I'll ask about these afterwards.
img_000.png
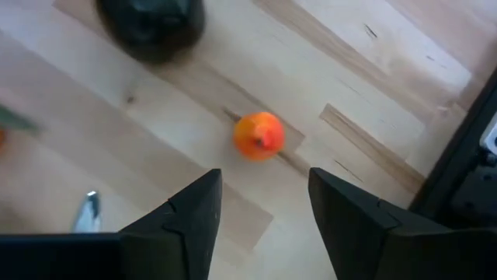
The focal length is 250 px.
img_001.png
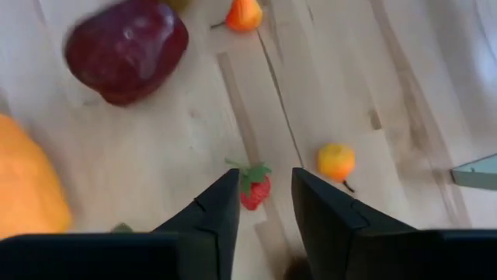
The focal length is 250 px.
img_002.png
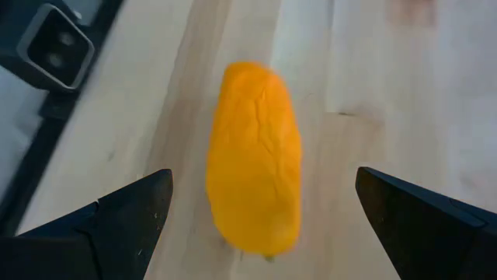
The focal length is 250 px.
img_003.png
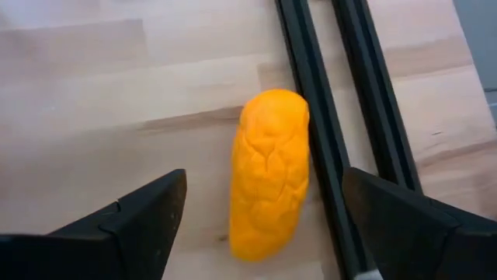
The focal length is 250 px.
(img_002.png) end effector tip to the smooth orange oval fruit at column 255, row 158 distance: 0.019 m
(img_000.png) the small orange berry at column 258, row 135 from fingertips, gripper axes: left: 0.004 m, then up: 0.006 m, then forward: 0.041 m
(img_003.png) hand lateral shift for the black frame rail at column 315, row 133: right: 0.044 m
